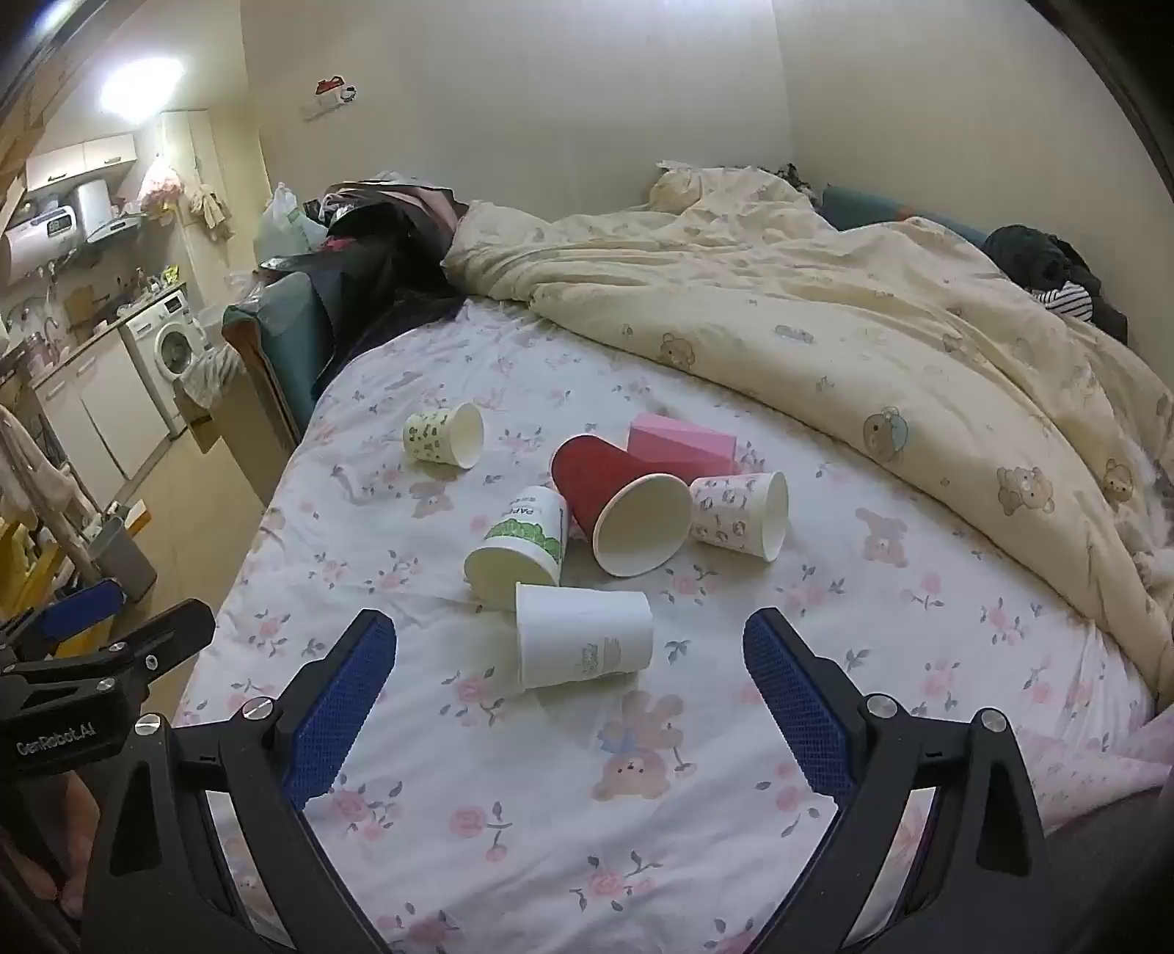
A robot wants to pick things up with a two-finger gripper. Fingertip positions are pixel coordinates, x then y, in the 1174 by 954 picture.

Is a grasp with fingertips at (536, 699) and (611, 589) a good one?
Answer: Yes

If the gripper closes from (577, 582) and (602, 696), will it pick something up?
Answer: Yes

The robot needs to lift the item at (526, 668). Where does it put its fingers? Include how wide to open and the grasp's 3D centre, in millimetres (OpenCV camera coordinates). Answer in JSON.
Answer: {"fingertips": [[554, 584], [594, 691]], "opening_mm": 84, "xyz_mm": [2, 90, 268]}

